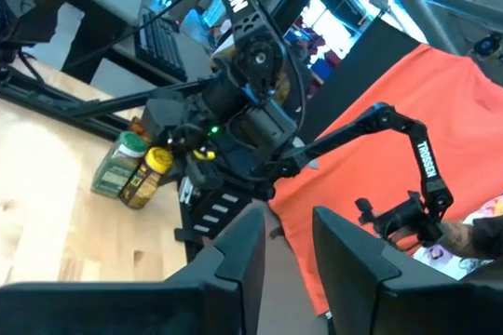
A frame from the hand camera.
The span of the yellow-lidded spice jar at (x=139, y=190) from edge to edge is 4.0 centimetres.
